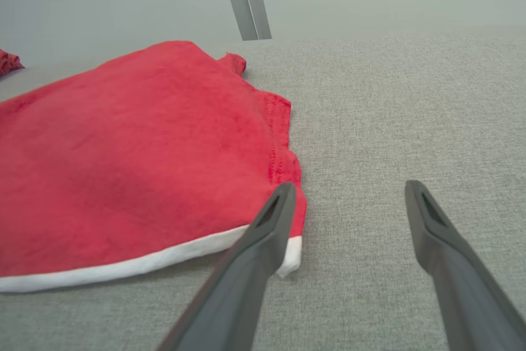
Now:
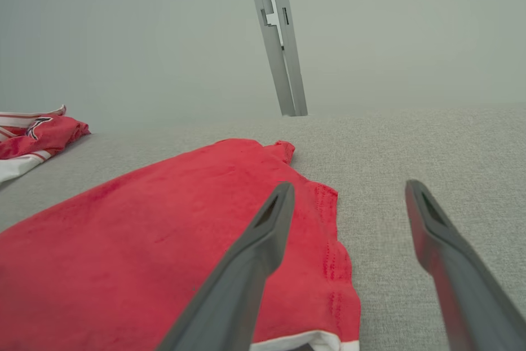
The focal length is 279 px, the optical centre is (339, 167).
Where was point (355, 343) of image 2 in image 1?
[297, 239]
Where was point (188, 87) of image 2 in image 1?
[136, 16]
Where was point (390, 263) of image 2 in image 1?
[345, 169]
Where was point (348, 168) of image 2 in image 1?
[307, 82]
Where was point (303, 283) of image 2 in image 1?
[240, 182]
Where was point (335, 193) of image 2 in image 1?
[288, 104]
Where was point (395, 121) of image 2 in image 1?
[363, 39]
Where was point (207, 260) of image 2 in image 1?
[128, 163]
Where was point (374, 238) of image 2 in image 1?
[329, 146]
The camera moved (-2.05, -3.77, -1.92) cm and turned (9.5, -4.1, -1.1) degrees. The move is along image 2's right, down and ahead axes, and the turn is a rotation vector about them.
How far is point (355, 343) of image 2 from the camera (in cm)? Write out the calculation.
In image 1: (297, 239)
Lens distortion: small
Without the rotation = (297, 239) rotated by (-9.5, 4.1, 1.1) degrees = (314, 289)
Parallax in y = 289 - 343 = -54 px
Pixels from centre = 289 - 167 = 122 px
Depth = (focal length · move down - pixels from centre · move ahead) / parallax = (279 · (-3.77) - 122 · (-1.92)) / (-54) = (-1051.83 - (-234.24)) / (-54) = -817.59 / (-54) = 15.1 cm
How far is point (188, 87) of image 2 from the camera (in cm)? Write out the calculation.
In image 1: (136, 16)
Lens distortion: too large to triangulate
Depth ≈ 75.4 cm
